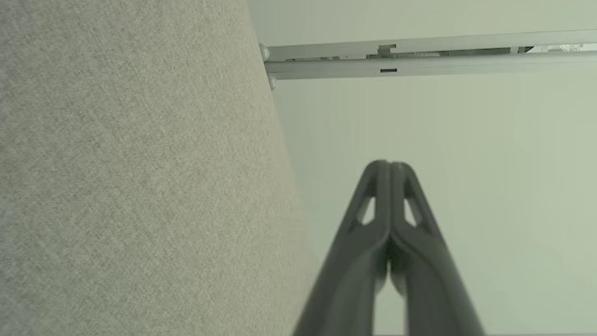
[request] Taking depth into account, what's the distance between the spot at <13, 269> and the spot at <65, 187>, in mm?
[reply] roughly 38 millimeters
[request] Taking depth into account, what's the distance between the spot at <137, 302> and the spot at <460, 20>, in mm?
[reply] roughly 685 millimeters
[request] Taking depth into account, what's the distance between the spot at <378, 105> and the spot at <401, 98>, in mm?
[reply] roughly 52 millimeters
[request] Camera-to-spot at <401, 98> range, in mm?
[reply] roughly 818 millimeters
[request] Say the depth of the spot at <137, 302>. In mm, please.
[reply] roughly 238 millimeters
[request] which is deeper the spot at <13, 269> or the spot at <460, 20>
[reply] the spot at <460, 20>
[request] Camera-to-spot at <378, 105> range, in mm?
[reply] roughly 842 millimeters
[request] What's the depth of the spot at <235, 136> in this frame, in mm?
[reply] roughly 355 millimeters
